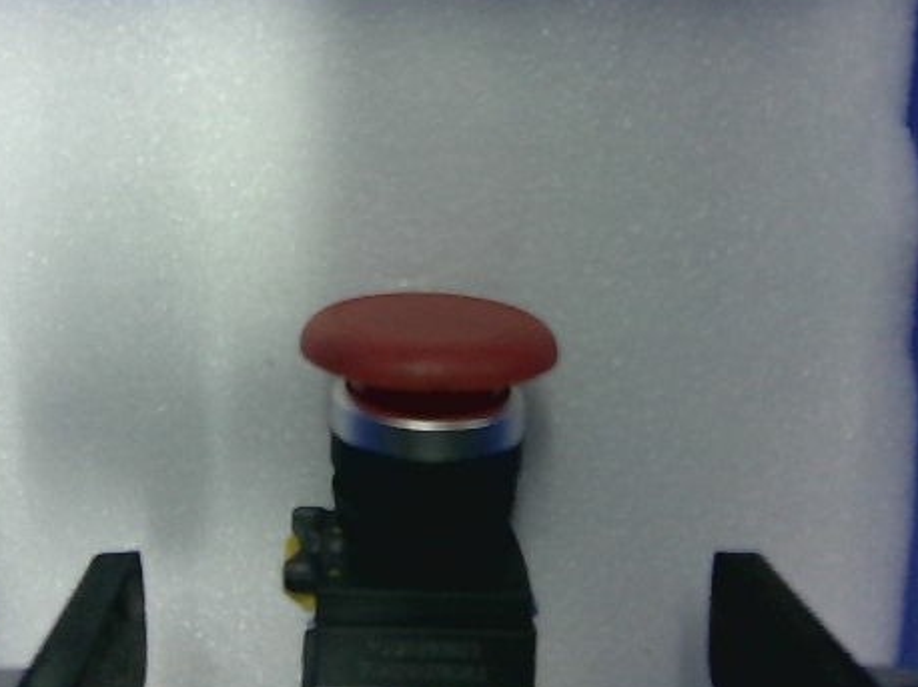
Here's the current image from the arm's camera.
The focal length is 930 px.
<question>Find the left/right offset of the red button at pixel 413,349 relative to the tips of the gripper. Give it in cm. Use signs: + is right.</question>
<answer>-0.5</answer>
<question>Before grasping, in my camera's picture, do I need to go up or down to point straight at the red button at pixel 413,349?</question>
<answer>up</answer>
